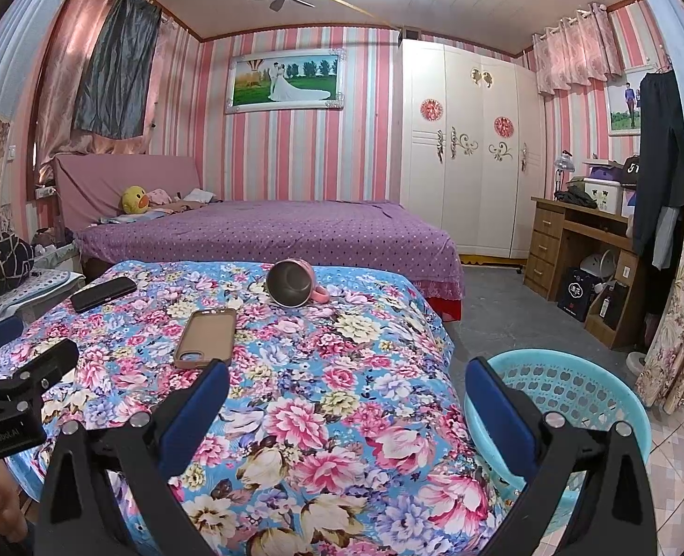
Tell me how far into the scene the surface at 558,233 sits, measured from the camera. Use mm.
1610 mm
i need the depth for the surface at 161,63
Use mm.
1657 mm
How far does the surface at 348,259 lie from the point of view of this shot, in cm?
115.5 cm
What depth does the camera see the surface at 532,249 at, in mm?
1969 mm
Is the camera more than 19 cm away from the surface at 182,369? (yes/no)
Yes
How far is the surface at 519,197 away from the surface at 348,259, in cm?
221.2 cm
